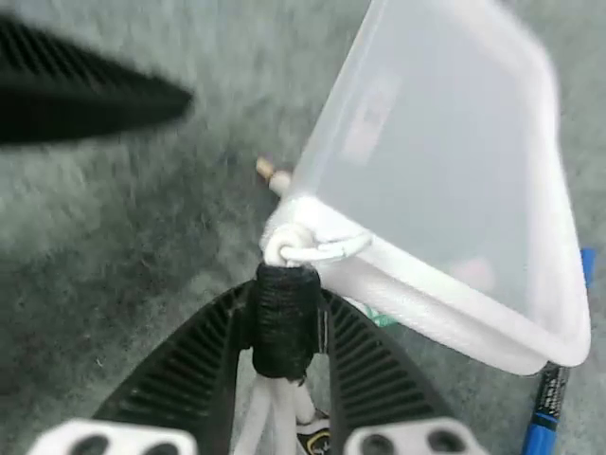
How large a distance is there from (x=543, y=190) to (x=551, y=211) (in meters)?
0.014

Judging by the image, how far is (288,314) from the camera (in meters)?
0.120

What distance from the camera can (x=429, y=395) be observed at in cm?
8.7

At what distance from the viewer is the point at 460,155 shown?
24.6 centimetres

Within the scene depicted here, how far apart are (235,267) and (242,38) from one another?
13.4cm

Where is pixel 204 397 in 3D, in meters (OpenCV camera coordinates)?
(-0.022, 0.034, 0.087)

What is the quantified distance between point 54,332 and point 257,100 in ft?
0.500

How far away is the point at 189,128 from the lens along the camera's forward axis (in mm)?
228

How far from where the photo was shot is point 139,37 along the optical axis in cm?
23.8

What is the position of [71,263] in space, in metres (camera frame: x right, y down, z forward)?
(-0.112, 0.017, 0.201)

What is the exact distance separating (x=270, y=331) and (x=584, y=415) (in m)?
0.192

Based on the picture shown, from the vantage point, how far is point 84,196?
0.210 metres

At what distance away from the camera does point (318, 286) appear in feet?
0.419

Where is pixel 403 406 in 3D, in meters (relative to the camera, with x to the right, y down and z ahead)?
(0.018, 0.035, 0.085)

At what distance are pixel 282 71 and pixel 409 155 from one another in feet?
0.284

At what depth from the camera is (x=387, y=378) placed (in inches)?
3.65

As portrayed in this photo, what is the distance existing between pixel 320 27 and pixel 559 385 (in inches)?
9.33

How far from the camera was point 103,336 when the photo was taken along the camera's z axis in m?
0.195

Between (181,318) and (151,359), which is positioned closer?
(151,359)
